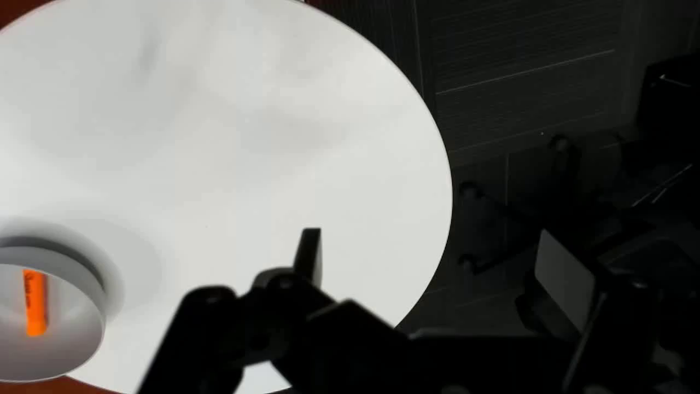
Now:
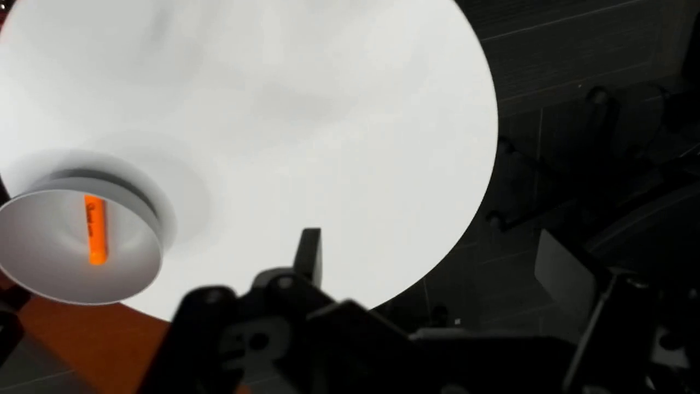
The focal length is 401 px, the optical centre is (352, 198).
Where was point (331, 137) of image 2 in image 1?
[285, 201]
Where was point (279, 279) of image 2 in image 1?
on the gripper
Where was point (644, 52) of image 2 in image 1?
[599, 103]
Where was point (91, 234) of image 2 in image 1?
[28, 305]
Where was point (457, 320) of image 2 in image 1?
hidden
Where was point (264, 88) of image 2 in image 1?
[215, 155]
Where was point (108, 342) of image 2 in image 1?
out of view
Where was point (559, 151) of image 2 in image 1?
[526, 195]
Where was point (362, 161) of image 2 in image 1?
[317, 223]
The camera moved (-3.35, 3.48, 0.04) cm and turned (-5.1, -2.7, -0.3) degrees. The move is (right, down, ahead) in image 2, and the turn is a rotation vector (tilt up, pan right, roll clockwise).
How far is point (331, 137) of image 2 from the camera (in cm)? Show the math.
In image 1: (285, 201)
Lens distortion: small
With the camera's turn undone = (285, 201) rotated by (5.1, 2.7, 0.3) degrees = (304, 165)
Shift in y = 165 − 137 = 28 px
Pixels from centre = 165 − 198 = -33 px
Depth = (focal length × move down − pixels from centre × move ahead) / shift = (401 × 3.48 − (-33) × 0.04) / 28 = (1395.48 − (-1.32)) / 28 = 1396.8 / 28 = 49.9 cm
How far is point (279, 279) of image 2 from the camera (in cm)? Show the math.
In image 1: it moves with the camera, so can't triangulate
Depth ≈ 11.4 cm
